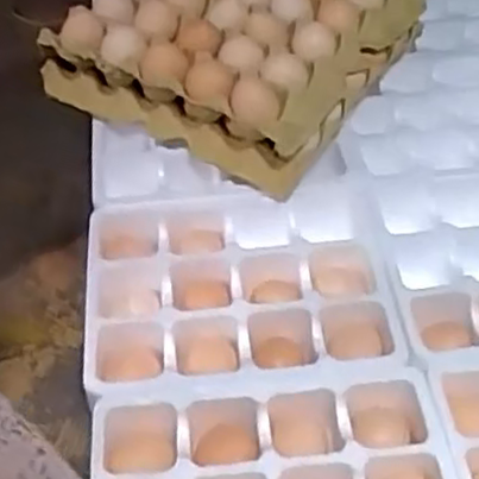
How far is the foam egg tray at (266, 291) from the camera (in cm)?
67.7
